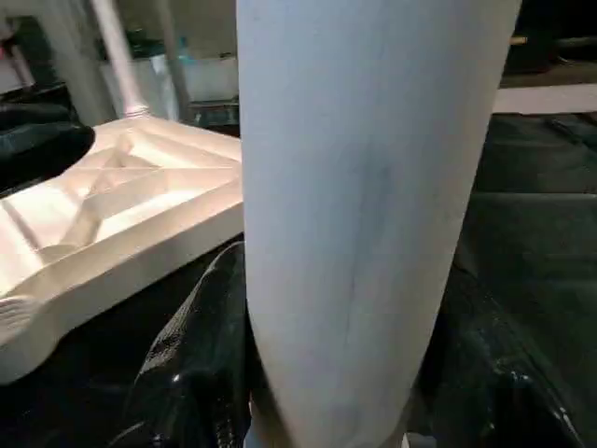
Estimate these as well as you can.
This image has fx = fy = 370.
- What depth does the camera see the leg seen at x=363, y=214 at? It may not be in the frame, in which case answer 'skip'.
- It's roughly 2 inches from the lens.
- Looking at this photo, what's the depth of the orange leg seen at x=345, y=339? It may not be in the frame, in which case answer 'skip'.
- skip
